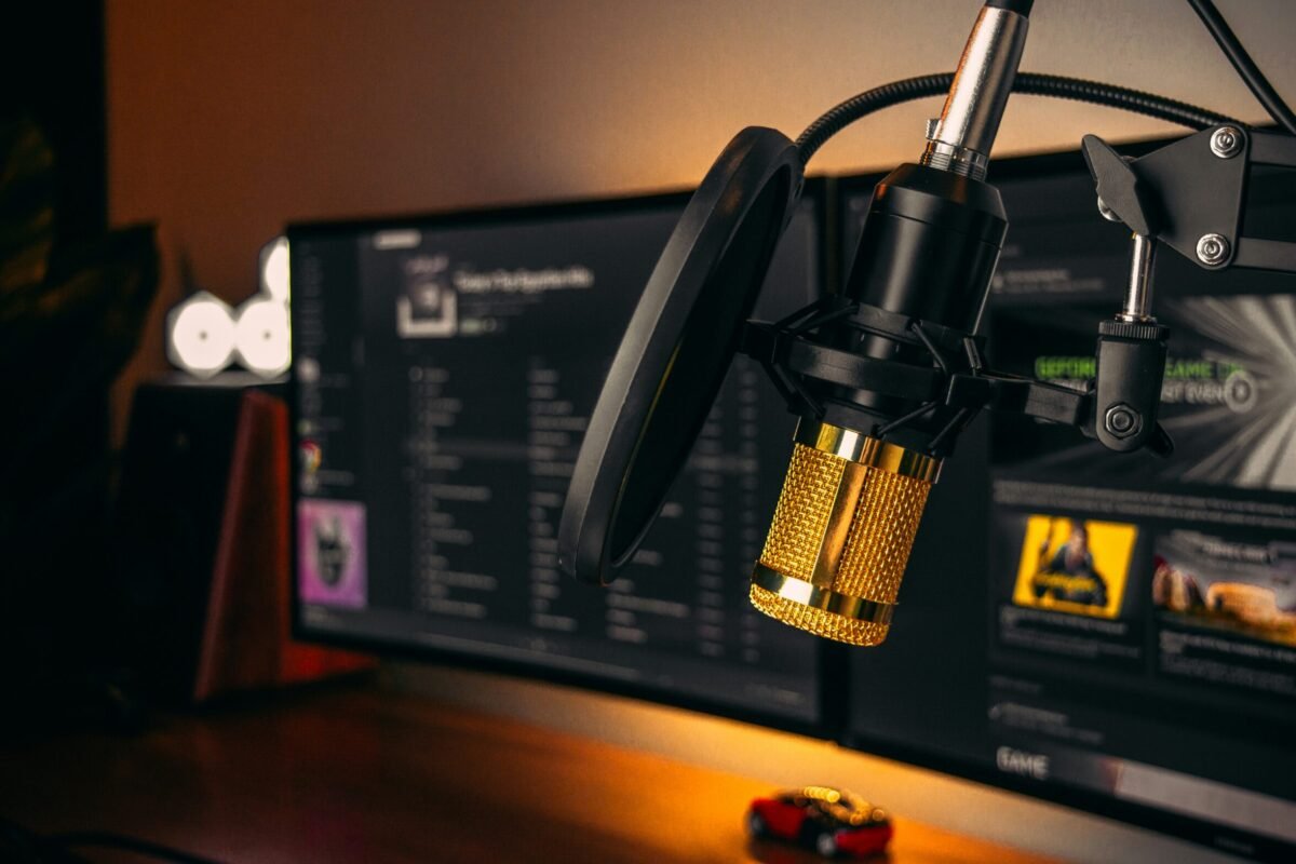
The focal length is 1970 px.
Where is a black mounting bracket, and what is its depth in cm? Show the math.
Location: (906, 378)
Edge pixels: (743, 336), (1166, 433)
Size in the image = √((1166 − 743)² + (433 − 336)²) = 434 px
True size ≈ 14.7 cm
Distance from the camera = focal length × true size ÷ size in the image = 1970 × 14.7 ÷ 434 = 66.7 cm
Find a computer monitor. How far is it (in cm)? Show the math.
Location: (498, 453)
Edge pixels: (292, 231), (821, 728)
Size in the image = √((821 − 292)² + (728 − 231)²) = 726 px
True size ≈ 47.4 cm
Distance from the camera = focal length × true size ÷ size in the image = 1970 × 47.4 ÷ 726 = 128.6 cm
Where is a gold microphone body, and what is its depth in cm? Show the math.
Location: (841, 534)
Edge pixels: (812, 632), (869, 437)
Size in the image = √((869 − 812)² + (632 − 437)²) = 203 px
True size ≈ 6.9 cm
Distance from the camera = focal length × true size ÷ size in the image = 1970 × 6.9 ÷ 203 = 67.0 cm
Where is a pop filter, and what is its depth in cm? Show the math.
Location: (675, 352)
Edge pixels: (578, 574), (777, 131)
Size in the image = √((777 − 578)² + (574 − 131)²) = 486 px
True size ≈ 16.3 cm
Distance from the camera = focal length × true size ÷ size in the image = 1970 × 16.3 ÷ 486 = 66.1 cm
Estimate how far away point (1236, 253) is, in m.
0.686
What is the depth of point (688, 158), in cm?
129.7
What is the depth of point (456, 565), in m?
1.327
